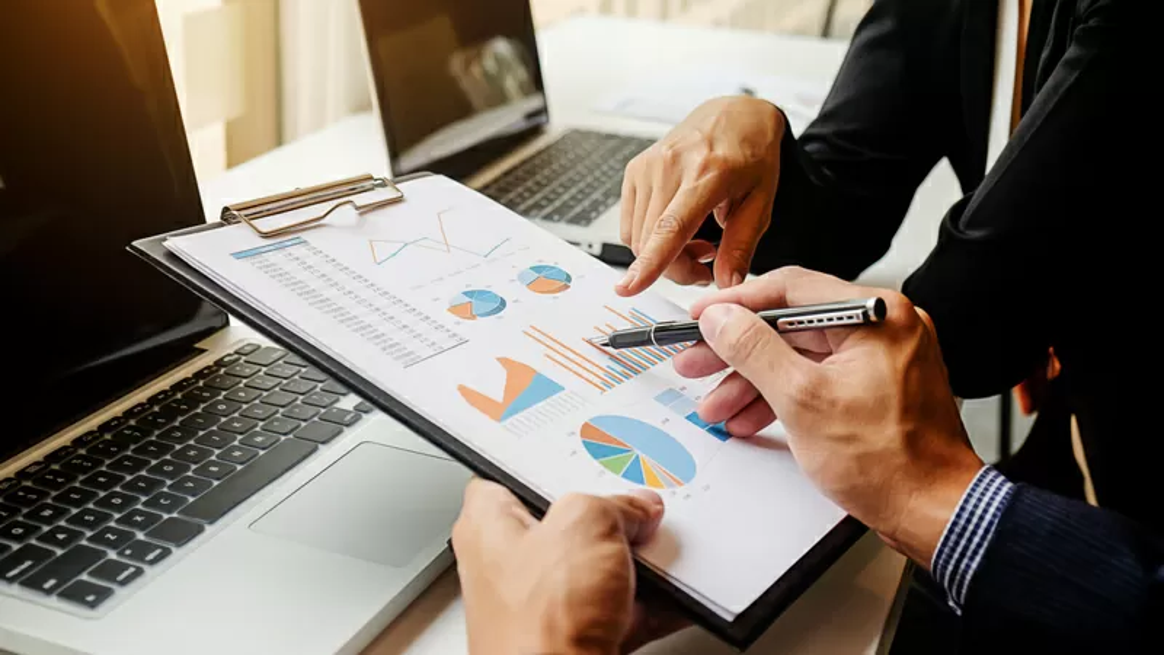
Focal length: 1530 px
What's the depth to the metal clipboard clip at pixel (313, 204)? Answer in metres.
0.780 m
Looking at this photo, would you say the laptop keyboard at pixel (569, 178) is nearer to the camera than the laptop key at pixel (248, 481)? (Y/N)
N
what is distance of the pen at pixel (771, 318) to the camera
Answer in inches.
27.7 in
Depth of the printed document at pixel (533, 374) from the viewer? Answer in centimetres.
70.1 cm
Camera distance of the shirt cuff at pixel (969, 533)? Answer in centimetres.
66.6 cm
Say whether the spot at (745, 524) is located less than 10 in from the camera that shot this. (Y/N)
N
